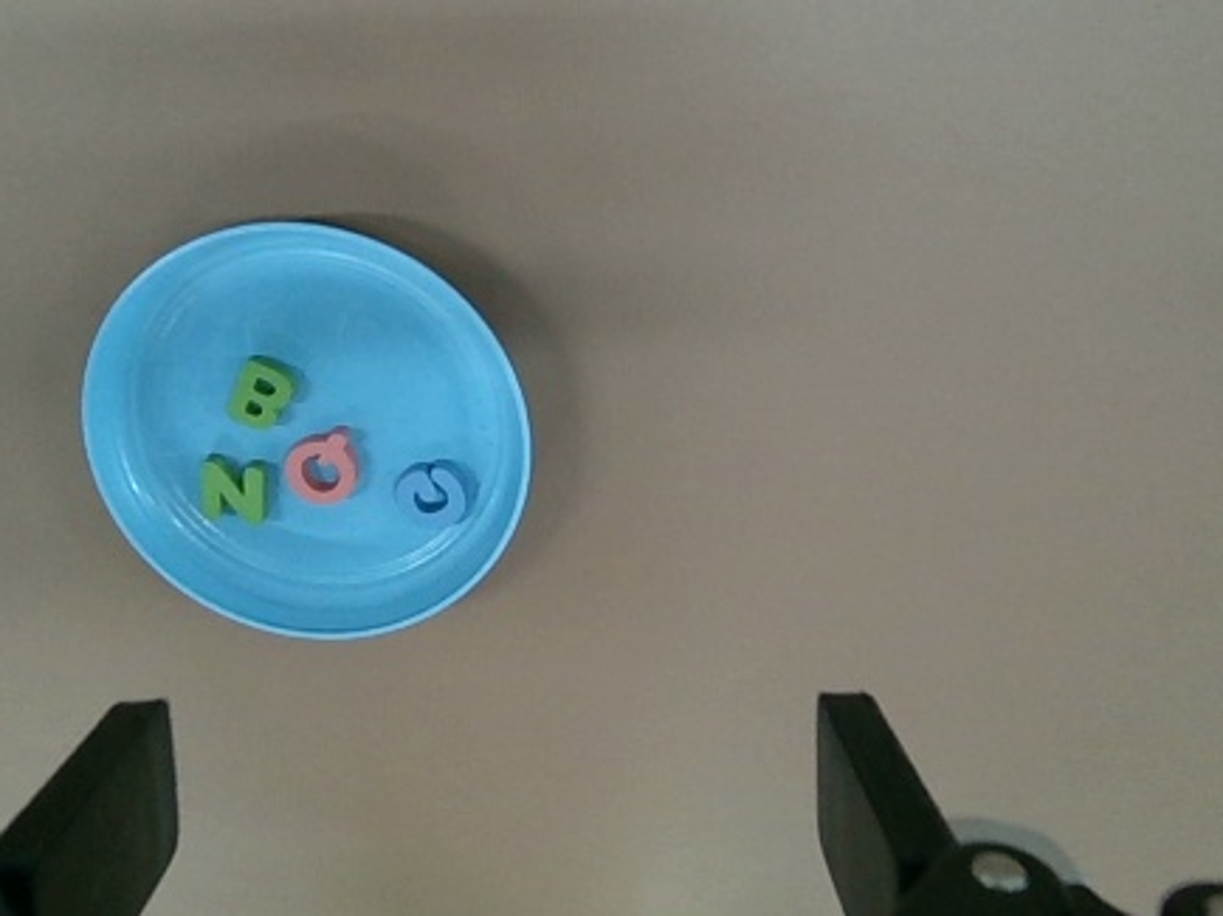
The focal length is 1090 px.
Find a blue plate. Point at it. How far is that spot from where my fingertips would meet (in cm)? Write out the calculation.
Where the fingertips would meet: pixel (495, 714), depth ≈ 16.4 cm
Blue plate: pixel (308, 418), depth ≈ 49.3 cm
Forward = object depth - fingertip depth = 49.3 - 16.4 = 32.9 cm
Right of the fingertips ≈ -10.6 cm
Down from the fingertips ≈ -1.4 cm
Straight-line distance = sqrt(forward^2 + right^2 + down^2) = sqrt(32.9^2 + (-10.6)^2 + (-1.4)^2) = 34.6 cm
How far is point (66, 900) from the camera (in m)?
0.117
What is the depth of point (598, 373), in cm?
48.2
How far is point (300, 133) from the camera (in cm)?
45.8
